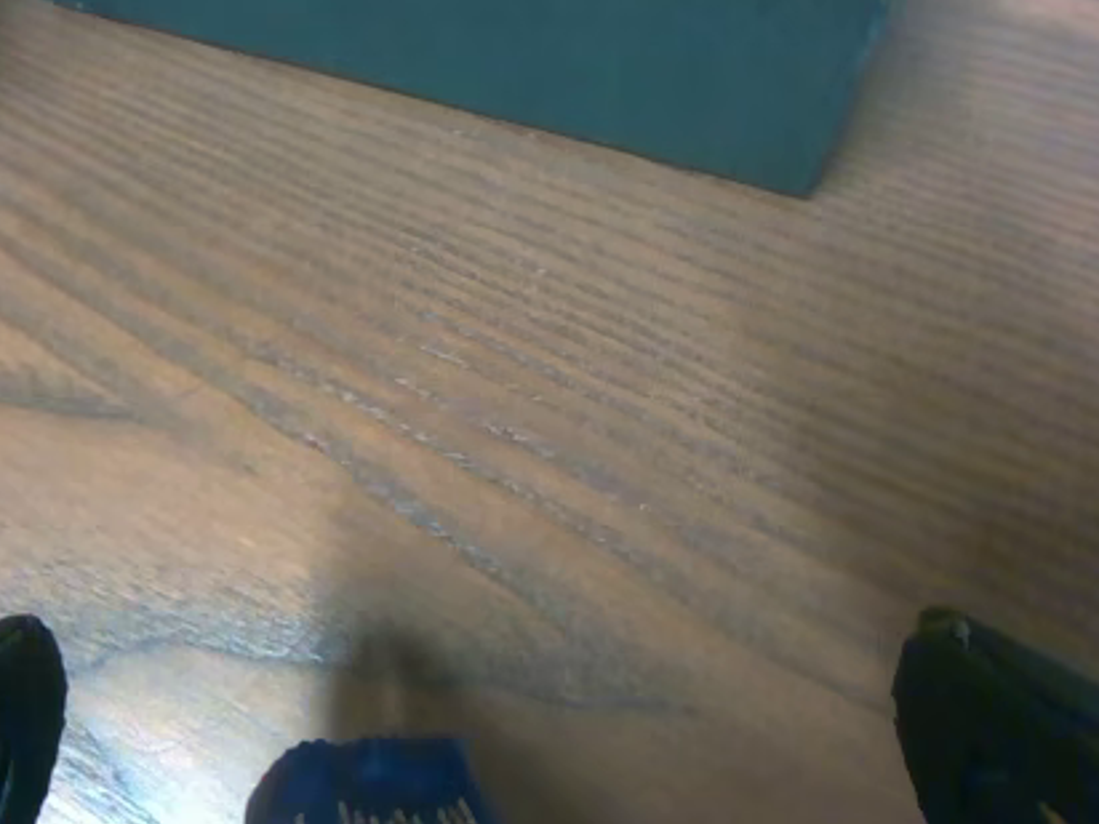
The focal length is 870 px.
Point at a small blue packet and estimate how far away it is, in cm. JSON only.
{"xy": [377, 790], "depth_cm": 11.9}
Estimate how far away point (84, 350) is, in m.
0.178
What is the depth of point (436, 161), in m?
0.196
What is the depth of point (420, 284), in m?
0.181
